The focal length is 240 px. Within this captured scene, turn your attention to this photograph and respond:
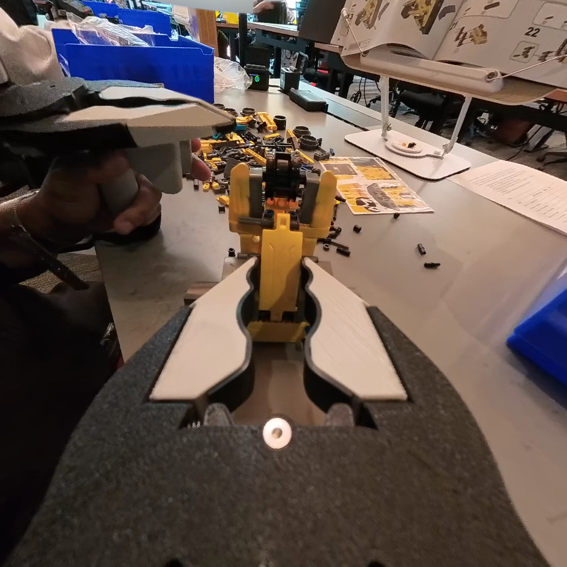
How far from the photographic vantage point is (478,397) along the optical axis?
0.579 feet

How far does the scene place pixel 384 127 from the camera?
523 mm

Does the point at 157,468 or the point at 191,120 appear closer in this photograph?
the point at 157,468

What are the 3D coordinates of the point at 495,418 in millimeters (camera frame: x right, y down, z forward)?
(149, 95, 168)

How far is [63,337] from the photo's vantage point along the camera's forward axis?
235 mm

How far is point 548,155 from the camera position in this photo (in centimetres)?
269.1

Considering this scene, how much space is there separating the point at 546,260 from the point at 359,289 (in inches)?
10.21

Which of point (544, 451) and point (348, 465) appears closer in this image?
point (348, 465)

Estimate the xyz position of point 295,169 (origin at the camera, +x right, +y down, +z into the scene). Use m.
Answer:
(0.007, -0.068, 0.142)

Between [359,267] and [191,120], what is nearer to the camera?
[191,120]

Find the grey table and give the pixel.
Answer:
(429,306)

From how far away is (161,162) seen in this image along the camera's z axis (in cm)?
17.6

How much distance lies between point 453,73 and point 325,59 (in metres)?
3.241

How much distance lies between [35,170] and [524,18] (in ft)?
1.777

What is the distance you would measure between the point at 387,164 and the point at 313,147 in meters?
0.146

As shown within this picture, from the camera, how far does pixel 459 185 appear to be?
41.4 centimetres

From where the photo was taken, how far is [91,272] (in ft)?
3.788

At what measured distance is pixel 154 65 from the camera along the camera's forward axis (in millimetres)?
491
